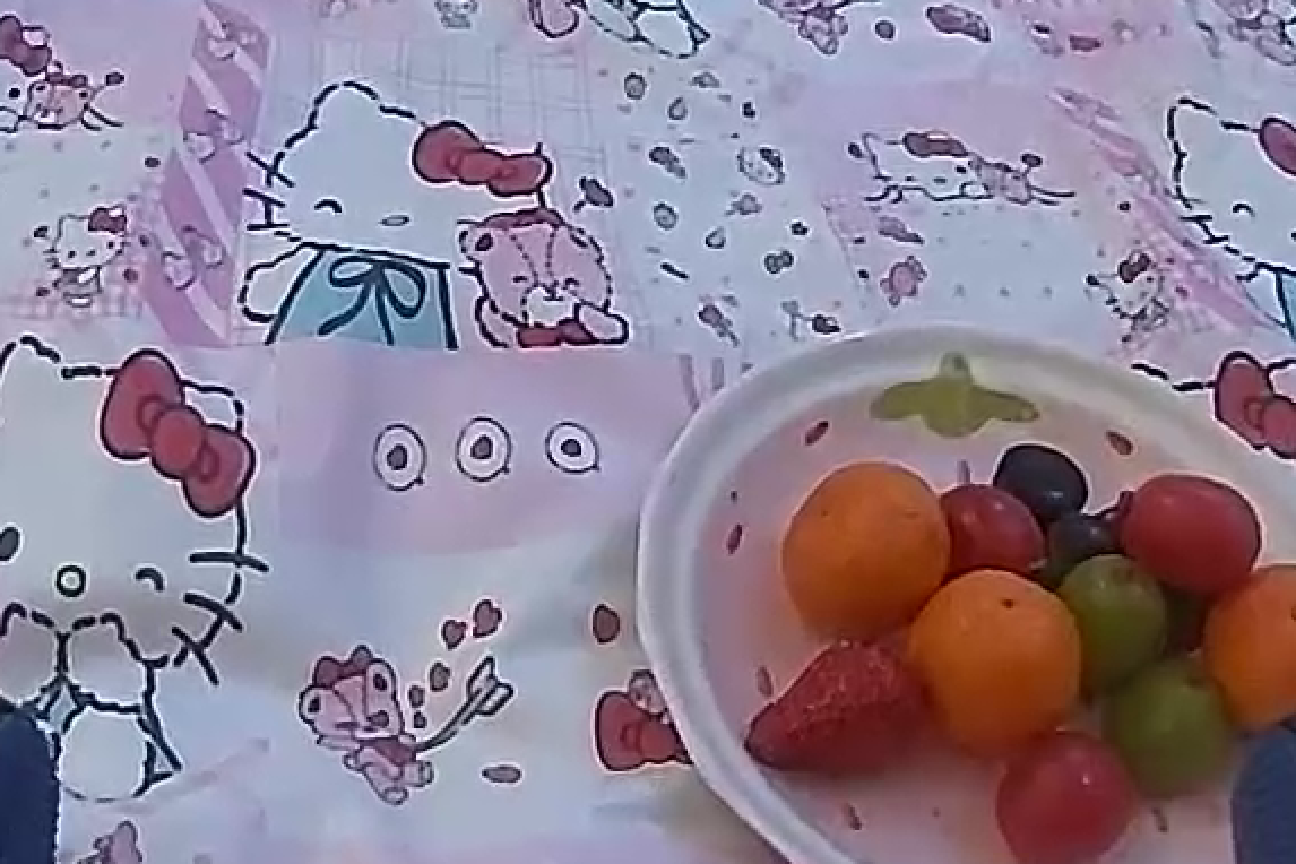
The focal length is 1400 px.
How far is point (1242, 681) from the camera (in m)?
0.31
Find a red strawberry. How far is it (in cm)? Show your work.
Pixel: (851, 704)
Edges: (793, 770), (904, 659)
Span in the image = √((904 − 793)² + (770 − 659)²) = 157 px
Real span ≈ 3.6 cm
Distance from the camera = focal length × real span ÷ span in the image = 1400 × 3.6 ÷ 157 = 32.1 cm
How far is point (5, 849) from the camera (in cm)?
9.7
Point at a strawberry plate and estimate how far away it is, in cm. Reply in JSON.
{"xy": [939, 399], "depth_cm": 40.3}
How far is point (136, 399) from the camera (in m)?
0.34
